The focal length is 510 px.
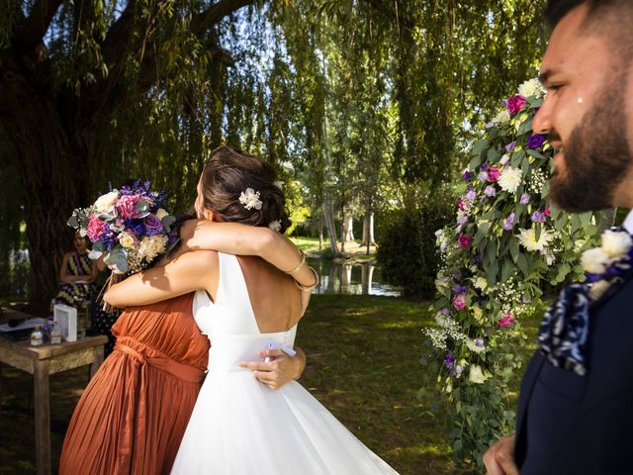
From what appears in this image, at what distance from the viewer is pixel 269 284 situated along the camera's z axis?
6.79ft

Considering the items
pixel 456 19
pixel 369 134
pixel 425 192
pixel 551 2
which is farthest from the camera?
pixel 425 192

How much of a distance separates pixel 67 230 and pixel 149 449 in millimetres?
5048

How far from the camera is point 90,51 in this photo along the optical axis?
11.3ft

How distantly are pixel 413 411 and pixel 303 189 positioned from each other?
258 inches

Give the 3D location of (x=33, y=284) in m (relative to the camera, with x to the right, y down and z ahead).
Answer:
(-3.58, 0.59, 6.49)

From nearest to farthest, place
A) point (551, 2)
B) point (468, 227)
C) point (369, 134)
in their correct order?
point (551, 2)
point (468, 227)
point (369, 134)

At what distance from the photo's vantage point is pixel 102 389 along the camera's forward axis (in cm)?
201

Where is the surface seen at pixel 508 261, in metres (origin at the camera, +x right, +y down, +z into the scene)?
(0.90, 0.11, 2.42)

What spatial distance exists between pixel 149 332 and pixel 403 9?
11.5ft

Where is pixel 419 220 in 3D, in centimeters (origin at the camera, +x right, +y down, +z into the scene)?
(197, -33, 980)

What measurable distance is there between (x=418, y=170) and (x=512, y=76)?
3.92 feet

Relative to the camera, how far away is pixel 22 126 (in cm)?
580

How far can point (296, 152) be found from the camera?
17.7 feet

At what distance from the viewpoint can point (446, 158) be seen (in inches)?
172

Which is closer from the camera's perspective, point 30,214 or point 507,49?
point 507,49

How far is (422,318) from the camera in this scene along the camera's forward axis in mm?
8094

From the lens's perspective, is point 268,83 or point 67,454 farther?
point 268,83

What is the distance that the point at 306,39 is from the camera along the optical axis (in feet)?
12.6

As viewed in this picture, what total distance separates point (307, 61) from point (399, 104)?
89 centimetres

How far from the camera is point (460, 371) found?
110 inches

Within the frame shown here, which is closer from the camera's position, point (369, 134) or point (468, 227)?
point (468, 227)

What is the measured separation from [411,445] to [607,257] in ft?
11.3
